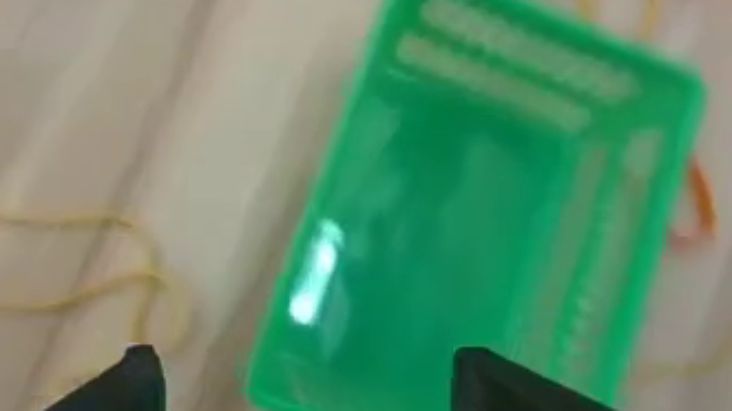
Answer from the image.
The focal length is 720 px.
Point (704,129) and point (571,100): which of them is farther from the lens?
point (704,129)

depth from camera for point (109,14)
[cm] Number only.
26.3

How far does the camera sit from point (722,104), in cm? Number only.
33.1

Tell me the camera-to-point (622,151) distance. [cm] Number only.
27.1

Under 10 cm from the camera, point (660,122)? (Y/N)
N

